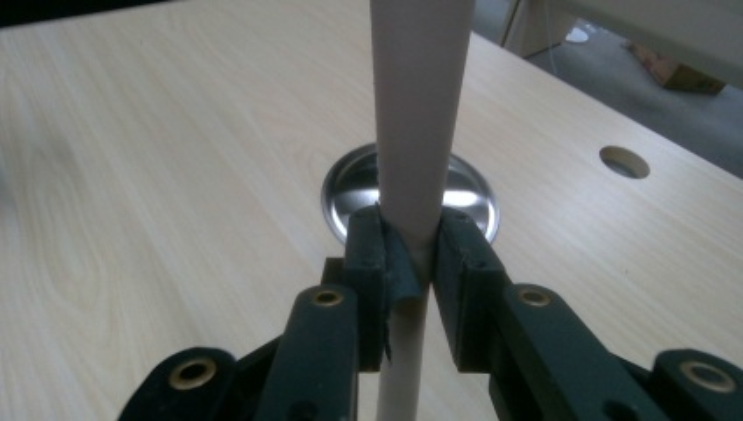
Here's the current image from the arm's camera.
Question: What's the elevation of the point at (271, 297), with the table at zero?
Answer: 0mm

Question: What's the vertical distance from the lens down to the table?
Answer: 232mm

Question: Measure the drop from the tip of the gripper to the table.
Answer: 143mm

